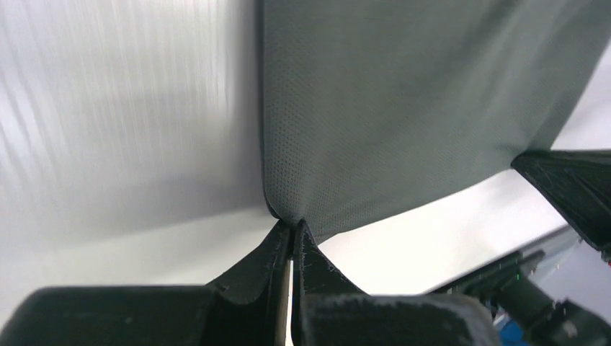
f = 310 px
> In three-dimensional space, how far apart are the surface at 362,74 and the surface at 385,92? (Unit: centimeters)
2
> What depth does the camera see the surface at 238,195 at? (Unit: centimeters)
14
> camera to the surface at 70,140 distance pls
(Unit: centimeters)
10
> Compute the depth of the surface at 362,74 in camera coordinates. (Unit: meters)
0.13
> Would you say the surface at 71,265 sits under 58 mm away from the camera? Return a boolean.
false
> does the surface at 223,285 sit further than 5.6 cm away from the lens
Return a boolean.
true
